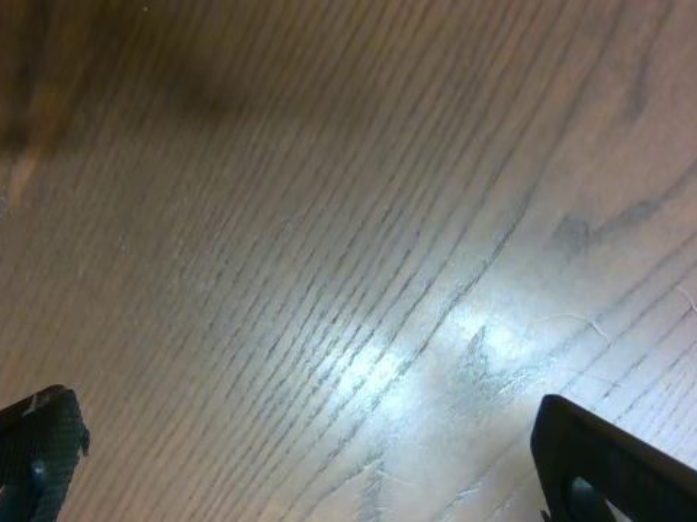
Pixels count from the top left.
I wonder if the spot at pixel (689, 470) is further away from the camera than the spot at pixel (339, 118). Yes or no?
No.
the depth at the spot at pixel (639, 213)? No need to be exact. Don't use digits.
Twenty-one centimetres.
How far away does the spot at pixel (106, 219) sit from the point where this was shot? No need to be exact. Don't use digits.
Sixteen centimetres.
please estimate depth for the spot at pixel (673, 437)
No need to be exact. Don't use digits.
Twenty-five centimetres.
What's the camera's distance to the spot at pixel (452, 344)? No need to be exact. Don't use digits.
Twenty-one centimetres.
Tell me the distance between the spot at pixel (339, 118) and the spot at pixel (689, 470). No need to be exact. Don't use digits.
Fourteen centimetres.
